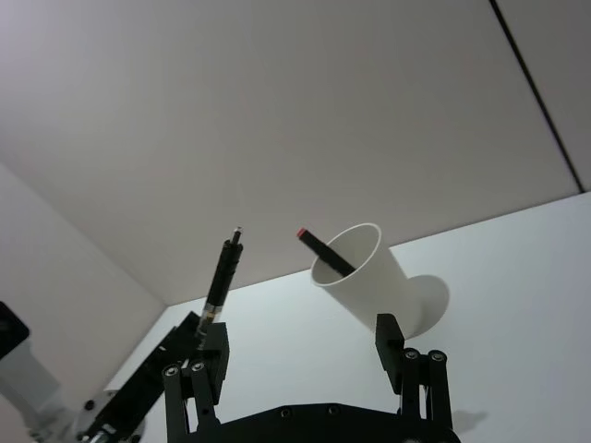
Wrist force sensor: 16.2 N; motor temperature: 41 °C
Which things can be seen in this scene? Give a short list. White cup, red-tipped marker, dark pen, robot arm, gripper, white table, wall
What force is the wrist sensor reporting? The wrist force sensor is reporting 16.2 N.
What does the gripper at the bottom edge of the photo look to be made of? It looks to be made of black plastic or metal parts held together with screws.
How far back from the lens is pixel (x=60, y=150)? 68.5 centimeters.
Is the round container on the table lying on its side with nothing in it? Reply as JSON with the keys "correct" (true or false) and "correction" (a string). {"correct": false, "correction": "The container is not empty; a dark stick-like object is sticking out of it."}
